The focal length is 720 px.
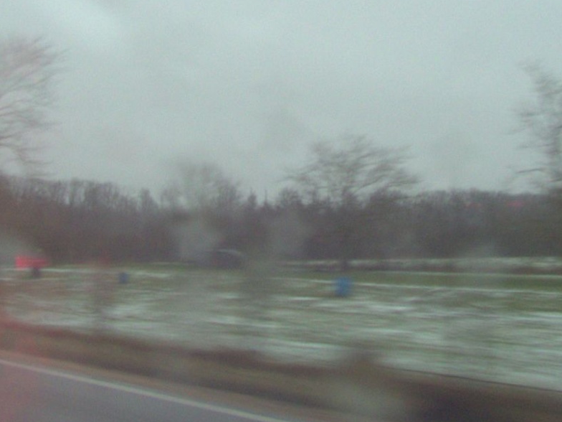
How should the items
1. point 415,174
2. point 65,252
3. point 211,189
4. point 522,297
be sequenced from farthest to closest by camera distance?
point 65,252 > point 211,189 > point 415,174 > point 522,297

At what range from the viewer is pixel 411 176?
48.6 m

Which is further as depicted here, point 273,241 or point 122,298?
point 273,241

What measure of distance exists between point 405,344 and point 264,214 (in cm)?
5838

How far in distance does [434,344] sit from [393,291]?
53.3ft

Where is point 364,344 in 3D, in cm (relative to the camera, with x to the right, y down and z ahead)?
(187, 293, 1628)

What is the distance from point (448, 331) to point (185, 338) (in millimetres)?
6703

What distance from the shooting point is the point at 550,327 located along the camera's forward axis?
777 inches

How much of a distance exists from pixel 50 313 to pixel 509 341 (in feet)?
45.4

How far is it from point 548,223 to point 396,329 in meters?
20.7

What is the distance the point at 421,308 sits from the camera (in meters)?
24.8

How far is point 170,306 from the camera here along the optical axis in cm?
2553

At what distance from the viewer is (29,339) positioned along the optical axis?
597 inches

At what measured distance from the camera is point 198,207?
56.8 metres

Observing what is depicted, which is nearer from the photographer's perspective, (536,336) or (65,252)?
(536,336)

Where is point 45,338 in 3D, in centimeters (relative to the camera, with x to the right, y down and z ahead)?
(-509, 266, 1515)

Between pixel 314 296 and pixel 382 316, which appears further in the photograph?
pixel 314 296

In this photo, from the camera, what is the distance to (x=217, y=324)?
2016 centimetres

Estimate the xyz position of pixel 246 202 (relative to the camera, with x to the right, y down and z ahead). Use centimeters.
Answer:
(-280, -62, 5716)

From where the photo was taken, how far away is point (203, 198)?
5754 cm

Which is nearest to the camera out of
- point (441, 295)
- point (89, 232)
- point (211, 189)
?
point (441, 295)

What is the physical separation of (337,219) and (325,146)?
16.6ft

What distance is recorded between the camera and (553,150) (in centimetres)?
3633
